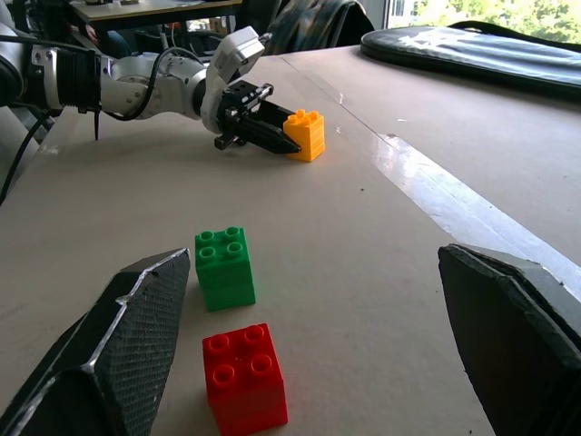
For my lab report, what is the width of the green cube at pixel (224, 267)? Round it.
About 3 cm
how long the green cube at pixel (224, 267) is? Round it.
About 5 cm
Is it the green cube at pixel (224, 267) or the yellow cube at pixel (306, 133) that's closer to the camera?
The green cube
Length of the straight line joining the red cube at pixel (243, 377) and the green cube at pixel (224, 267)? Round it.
About 7 cm
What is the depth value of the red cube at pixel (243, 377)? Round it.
About 15 cm
